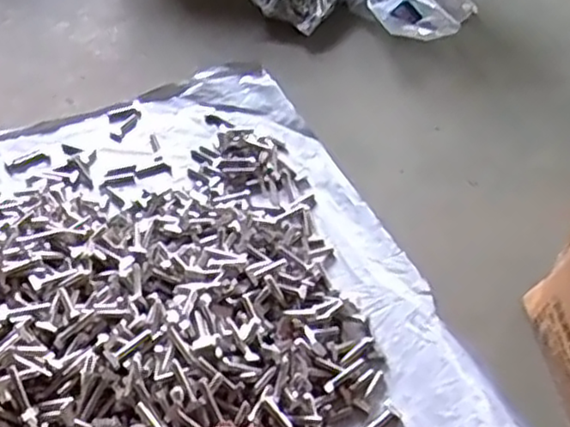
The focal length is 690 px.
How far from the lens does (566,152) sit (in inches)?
39.22

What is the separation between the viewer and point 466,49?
4.150 ft

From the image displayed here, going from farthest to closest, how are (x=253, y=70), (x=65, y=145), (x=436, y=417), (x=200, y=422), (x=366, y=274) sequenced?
(x=253, y=70) > (x=65, y=145) > (x=366, y=274) > (x=436, y=417) > (x=200, y=422)

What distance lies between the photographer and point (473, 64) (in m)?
1.279

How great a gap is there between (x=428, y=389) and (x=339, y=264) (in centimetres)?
19.5

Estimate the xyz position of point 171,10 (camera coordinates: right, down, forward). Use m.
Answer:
(-0.225, -0.402, 1.330)

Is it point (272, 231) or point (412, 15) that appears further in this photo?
point (412, 15)

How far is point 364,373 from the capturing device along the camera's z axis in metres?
0.795

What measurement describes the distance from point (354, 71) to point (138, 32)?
1.369ft

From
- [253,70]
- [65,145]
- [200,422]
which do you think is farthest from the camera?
[253,70]

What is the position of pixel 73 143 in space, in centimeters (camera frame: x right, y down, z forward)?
(-32.9, -10.8, 104.1)

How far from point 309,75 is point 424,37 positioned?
0.770 ft

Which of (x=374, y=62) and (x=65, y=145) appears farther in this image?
(x=374, y=62)

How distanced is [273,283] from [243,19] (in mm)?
665

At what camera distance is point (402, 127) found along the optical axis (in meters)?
1.122

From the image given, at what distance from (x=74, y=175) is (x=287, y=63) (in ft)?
1.408

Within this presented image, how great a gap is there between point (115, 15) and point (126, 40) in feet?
0.291

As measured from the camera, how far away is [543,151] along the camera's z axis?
100.7 cm

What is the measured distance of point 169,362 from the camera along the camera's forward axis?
69.3 centimetres

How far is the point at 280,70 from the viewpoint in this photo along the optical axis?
1175 mm

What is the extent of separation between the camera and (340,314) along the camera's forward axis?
0.853 m

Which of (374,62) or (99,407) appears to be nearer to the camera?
(99,407)

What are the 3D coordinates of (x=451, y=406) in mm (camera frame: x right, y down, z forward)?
(185, 216, 800)
